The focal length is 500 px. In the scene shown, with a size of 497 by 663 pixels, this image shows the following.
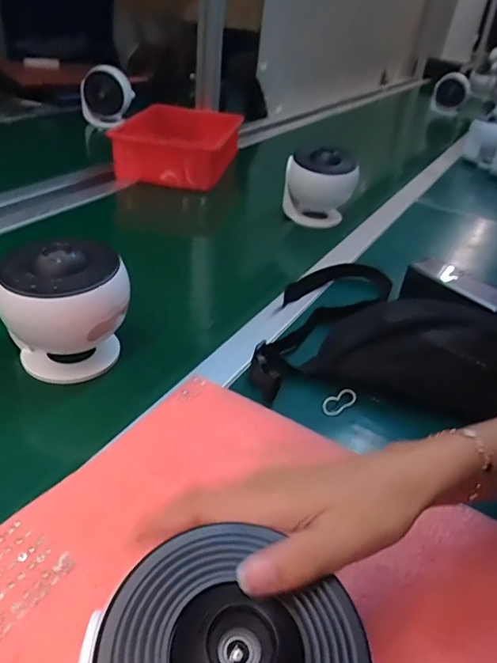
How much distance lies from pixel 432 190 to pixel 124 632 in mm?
994

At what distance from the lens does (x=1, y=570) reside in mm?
313

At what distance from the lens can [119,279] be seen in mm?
460

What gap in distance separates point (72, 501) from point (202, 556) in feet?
0.574

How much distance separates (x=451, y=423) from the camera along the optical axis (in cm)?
48.8

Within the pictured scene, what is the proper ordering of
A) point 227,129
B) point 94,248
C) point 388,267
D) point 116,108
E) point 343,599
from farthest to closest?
1. point 116,108
2. point 227,129
3. point 388,267
4. point 94,248
5. point 343,599

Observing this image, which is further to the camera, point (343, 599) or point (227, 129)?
point (227, 129)

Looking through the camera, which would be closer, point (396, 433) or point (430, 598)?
point (430, 598)

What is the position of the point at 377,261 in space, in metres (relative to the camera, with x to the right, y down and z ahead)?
(0.211, -0.114, 0.824)

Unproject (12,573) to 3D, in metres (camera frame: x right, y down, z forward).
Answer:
(-0.146, 0.150, 0.312)

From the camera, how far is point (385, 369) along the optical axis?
48.6 cm

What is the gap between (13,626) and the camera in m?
0.287

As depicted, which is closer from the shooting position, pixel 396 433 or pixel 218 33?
pixel 396 433

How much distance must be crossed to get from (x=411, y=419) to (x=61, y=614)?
0.340 metres

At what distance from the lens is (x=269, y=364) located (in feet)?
1.600

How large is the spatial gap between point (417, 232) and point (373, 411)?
1.527 ft

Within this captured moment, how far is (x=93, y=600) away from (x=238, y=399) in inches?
7.94

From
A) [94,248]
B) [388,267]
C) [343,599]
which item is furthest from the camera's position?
[388,267]

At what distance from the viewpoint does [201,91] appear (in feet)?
3.884

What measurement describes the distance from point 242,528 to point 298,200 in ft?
2.325

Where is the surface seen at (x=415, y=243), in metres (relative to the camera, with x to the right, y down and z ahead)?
(0.271, -0.144, 0.821)

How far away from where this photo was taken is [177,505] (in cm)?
25.6

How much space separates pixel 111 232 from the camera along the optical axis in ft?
3.557
